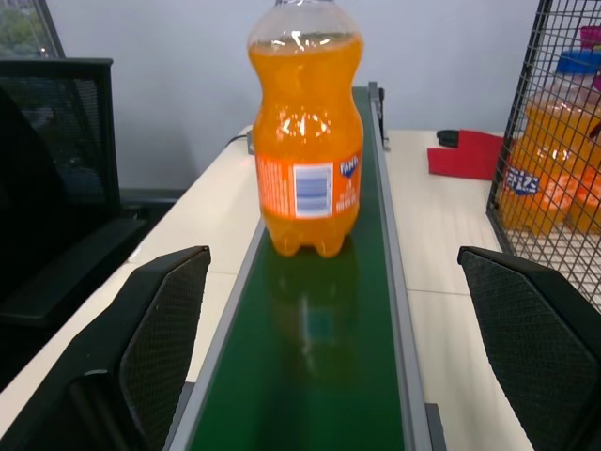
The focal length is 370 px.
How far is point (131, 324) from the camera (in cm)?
6.2
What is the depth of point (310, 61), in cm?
18.1
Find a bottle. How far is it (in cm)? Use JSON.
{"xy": [305, 46], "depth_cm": 18.0}
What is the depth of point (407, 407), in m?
0.139
